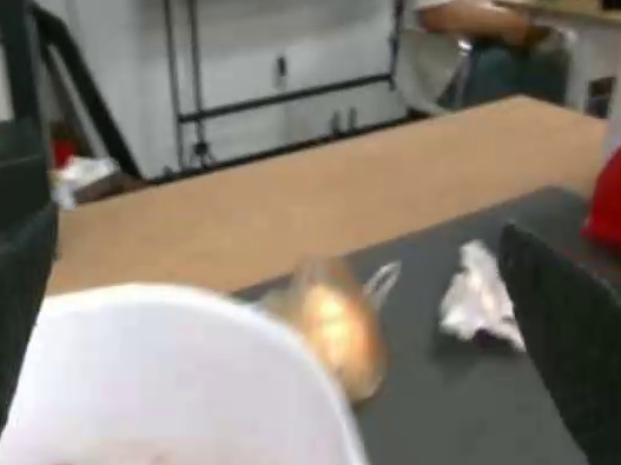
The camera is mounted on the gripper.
- Estimate the distance between the camera and pixel column 329, row 73. Tell me briefly.
- Depth: 3.52 m.
- Please report the distance between the lens and pixel column 233, row 5. Tell me briefly.
- Roughly 3.11 m from the viewpoint.
- Which object, pixel column 253, row 24 or pixel column 116, row 400, has more distance to the camera? Tell me briefly.
- Pixel column 253, row 24 is the farther one.
- Can you see whether pixel column 407, row 463 or pixel column 219, row 47 is farther from the camera? Tell me briefly.
- That's pixel column 219, row 47.
- Can you tell how far pixel column 205, row 5 is from the camera? Tell me briefly.
- Maybe 3.02 m.
- Find the real distance, not the image one, between pixel column 205, row 5 and pixel column 116, row 400. Tell me briefly.
- Roughly 2.90 m.
- Estimate the true distance between pixel column 407, row 463 and pixel column 329, row 73. Tell me briefly.
- Roughly 3.26 m in a straight line.
